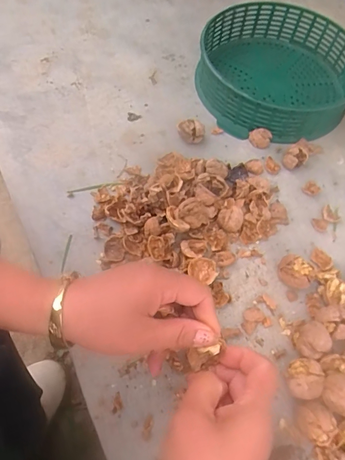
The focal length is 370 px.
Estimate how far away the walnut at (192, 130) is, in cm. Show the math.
Edges: (177, 131), (205, 131)
Actual span: about 3.7 cm
Span in pixels = 205 - 177 = 28 px
Distance = focal length * actual span / span in pixels = 370 * 3.7 / 28 = 48.9 cm
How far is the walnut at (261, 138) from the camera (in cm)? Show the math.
Edges: (248, 138), (272, 138)
Actual span: about 3.4 cm
Span in pixels = 272 - 248 = 24 px
Distance = focal length * actual span / span in pixels = 370 * 3.4 / 24 = 52.4 cm
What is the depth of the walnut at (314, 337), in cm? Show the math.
Edges: (292, 340), (332, 340)
Actual span: about 4.1 cm
Span in pixels = 332 - 292 = 40 px
Distance = focal length * actual span / span in pixels = 370 * 4.1 / 40 = 37.9 cm
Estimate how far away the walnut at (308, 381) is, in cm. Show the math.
Edges: (305, 357), (305, 400)
Actual span: about 4.1 cm
Span in pixels = 400 - 357 = 43 px
Distance = focal length * actual span / span in pixels = 370 * 4.1 / 43 = 35.3 cm
